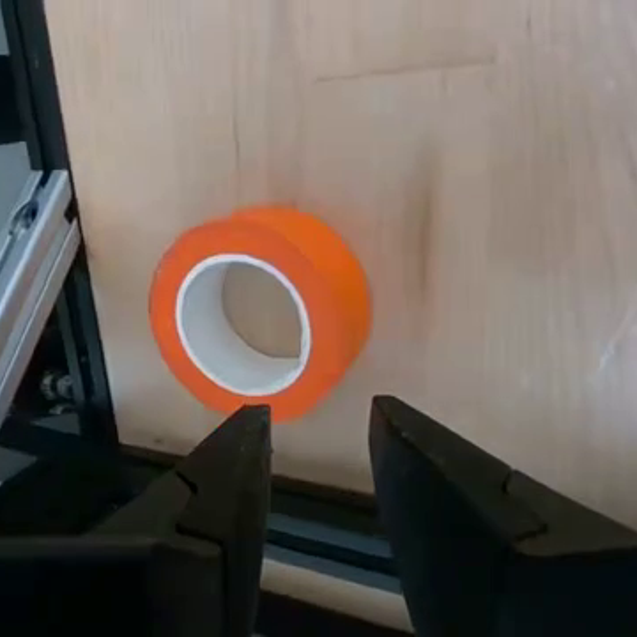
### Are my finger tips less than 8 cm off from the orange tape roll @ (269,237)?
Yes

